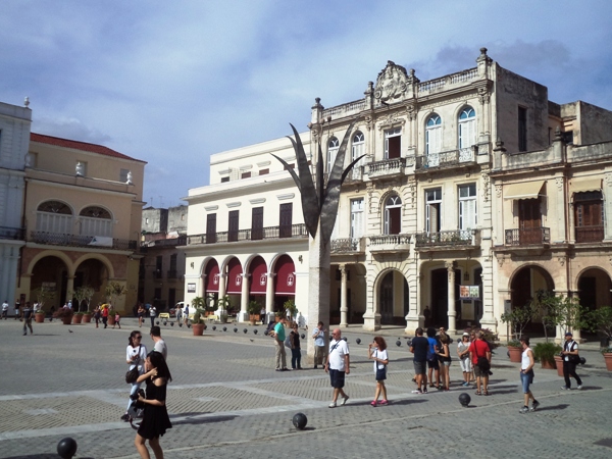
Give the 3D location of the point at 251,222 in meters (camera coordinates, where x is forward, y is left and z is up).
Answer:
(45.19, 4.10, 0.50)

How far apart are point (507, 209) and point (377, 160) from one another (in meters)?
9.35

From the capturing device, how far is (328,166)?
1596 inches

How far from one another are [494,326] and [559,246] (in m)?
5.30

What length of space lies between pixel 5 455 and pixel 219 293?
38.9 metres

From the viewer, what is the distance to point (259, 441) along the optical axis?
9.12m

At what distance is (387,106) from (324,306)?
21046 mm

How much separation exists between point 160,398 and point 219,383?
7.86 meters

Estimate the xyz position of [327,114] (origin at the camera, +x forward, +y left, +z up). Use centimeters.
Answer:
(4114, -151, 786)

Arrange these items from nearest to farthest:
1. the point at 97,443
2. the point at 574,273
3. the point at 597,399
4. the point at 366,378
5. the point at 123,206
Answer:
the point at 97,443, the point at 597,399, the point at 366,378, the point at 574,273, the point at 123,206

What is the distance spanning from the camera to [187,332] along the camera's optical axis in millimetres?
34032

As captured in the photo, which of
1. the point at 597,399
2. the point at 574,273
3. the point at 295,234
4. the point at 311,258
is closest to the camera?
the point at 597,399

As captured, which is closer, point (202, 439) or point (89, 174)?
point (202, 439)

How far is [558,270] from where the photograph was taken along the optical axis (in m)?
28.7

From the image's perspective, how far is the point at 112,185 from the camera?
162 feet

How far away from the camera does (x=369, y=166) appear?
37.4 metres

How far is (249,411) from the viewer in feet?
37.5

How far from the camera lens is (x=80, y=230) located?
47246mm

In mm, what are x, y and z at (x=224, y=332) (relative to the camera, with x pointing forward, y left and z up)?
(34755, 4681, -5921)

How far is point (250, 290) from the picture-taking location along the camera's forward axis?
44842mm

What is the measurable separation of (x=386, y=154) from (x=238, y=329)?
46.7ft

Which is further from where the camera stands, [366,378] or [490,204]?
[490,204]

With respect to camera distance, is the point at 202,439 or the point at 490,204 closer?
the point at 202,439
